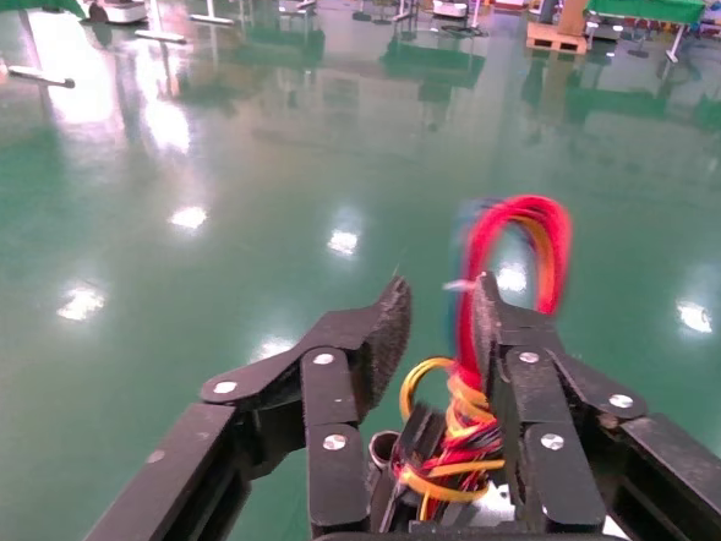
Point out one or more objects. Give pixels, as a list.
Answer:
- wires (454,433)

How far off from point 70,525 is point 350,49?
4632 millimetres

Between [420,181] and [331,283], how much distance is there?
104.3 centimetres

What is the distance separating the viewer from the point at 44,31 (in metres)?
4.897

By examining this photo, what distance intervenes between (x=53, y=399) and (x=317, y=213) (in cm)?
134.0

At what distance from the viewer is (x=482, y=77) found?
4542 millimetres

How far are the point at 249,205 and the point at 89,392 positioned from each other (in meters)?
1.204

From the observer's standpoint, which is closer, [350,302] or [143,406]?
[143,406]

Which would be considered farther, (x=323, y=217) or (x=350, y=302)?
(x=323, y=217)

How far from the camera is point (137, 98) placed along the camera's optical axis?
3647 millimetres

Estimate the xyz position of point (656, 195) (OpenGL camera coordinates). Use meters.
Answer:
(1.698, 0.433, -2.932)

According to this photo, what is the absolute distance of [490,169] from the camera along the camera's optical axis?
3.073 metres

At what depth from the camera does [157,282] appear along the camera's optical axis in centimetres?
204.8

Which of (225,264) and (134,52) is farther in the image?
(134,52)

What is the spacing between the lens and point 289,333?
185.3 cm

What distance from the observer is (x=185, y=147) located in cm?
307.0

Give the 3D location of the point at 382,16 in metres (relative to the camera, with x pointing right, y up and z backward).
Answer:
(0.271, 3.015, -6.374)

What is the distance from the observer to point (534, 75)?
15.389ft
